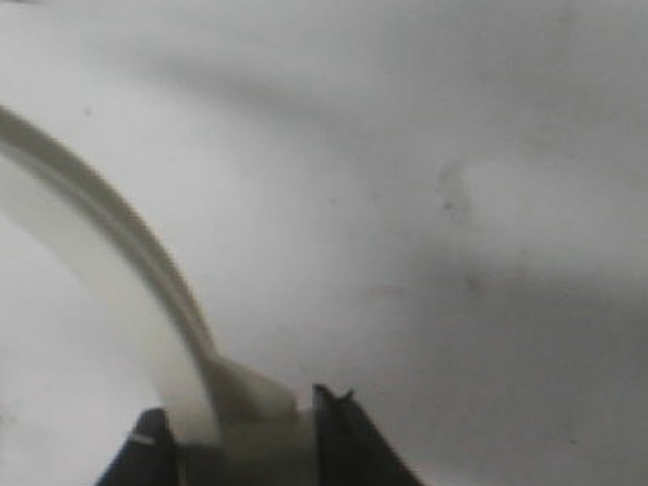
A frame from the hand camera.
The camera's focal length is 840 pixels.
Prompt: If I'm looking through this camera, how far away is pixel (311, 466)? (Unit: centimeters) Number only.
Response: 11.1

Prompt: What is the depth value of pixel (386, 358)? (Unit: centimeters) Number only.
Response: 21.8

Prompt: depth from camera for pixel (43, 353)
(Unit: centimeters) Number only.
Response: 22.4

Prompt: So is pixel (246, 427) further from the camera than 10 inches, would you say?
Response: No.

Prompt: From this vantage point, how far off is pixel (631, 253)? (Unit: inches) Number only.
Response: 8.2

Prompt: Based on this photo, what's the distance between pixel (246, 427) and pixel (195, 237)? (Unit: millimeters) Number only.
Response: 107

